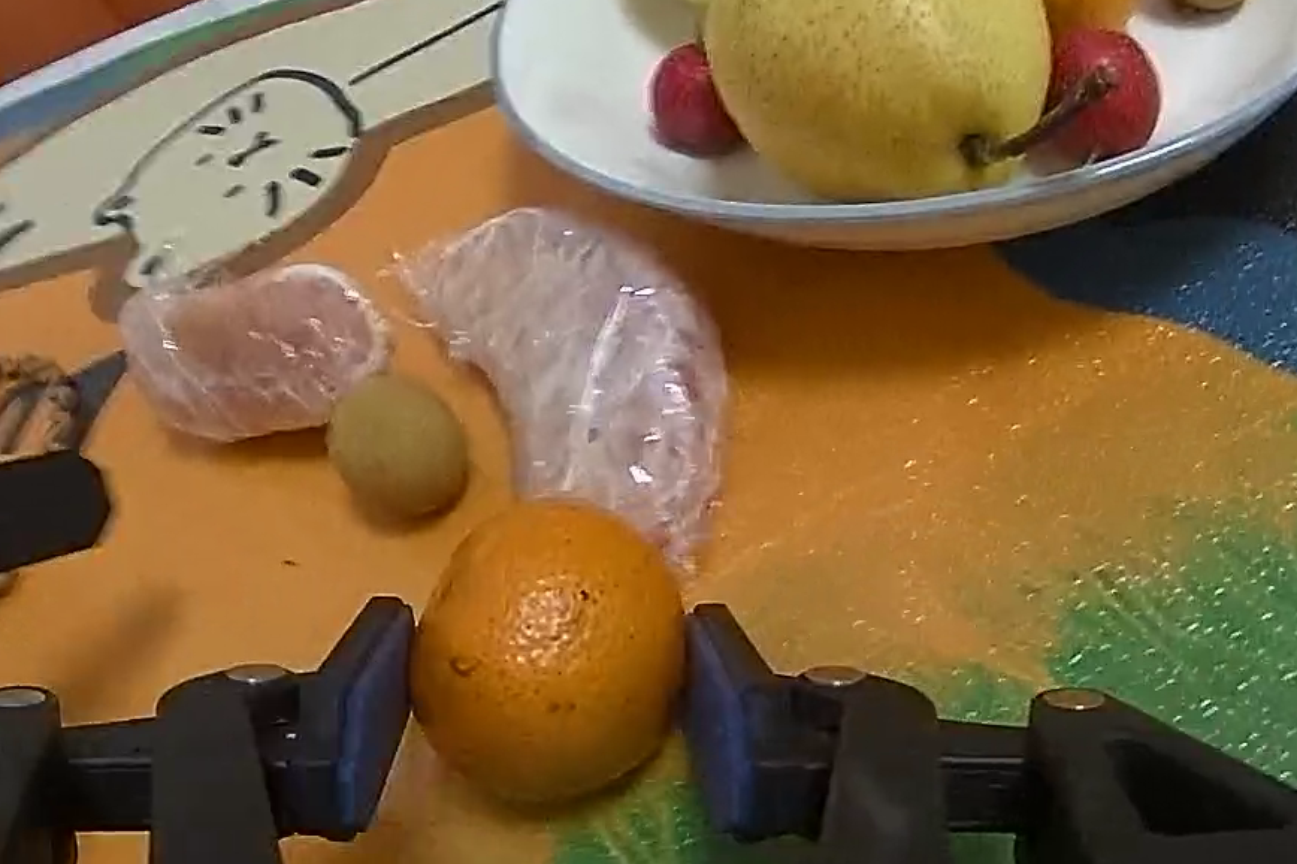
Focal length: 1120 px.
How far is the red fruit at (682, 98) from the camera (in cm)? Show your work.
Real span ≈ 2.3 cm
Opposite edges: (664, 57), (707, 156)
Span in pixels = sqrt((707 - 664)^2 + (156 - 57)^2) = 108 px
Depth = focal length * real span / span in pixels = 1120 * 2.3 / 108 = 23.9 cm
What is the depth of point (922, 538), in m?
0.17
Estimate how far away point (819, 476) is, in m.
0.18
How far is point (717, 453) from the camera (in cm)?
18.5
